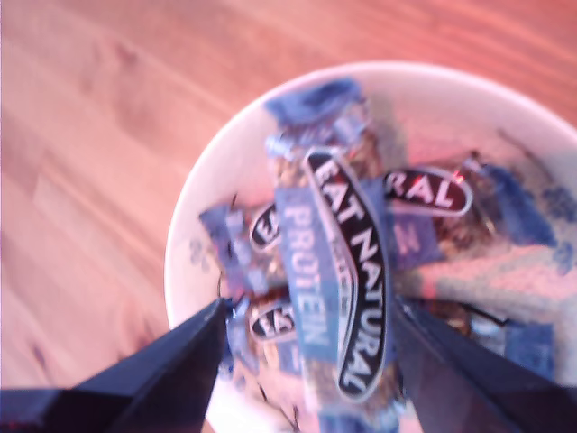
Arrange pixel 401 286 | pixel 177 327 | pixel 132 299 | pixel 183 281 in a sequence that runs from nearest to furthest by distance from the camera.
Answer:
pixel 177 327 → pixel 401 286 → pixel 183 281 → pixel 132 299

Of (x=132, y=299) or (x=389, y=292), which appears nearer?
(x=389, y=292)

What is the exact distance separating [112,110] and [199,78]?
0.232ft

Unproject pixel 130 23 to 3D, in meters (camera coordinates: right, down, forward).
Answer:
(-0.094, -0.113, 0.235)

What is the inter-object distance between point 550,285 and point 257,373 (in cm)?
13.9

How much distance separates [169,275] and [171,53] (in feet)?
0.40

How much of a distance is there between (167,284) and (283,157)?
3.69 inches

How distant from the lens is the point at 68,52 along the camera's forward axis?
262 mm

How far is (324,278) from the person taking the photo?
144mm

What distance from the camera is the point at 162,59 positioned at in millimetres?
227

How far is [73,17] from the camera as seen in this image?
25.5 cm

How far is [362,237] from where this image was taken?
137 millimetres

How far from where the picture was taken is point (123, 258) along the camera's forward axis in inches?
10.59

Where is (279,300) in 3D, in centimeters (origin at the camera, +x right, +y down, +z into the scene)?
(-0.7, 3.5, 18.1)

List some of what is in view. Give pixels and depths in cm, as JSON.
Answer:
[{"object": "plate", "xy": [195, 225], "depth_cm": 19.3}, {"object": "snackbar", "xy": [339, 298], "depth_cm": 14.2}]

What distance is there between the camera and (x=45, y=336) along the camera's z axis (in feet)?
1.07

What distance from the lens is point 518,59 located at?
0.15m

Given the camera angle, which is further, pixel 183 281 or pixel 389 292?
pixel 183 281
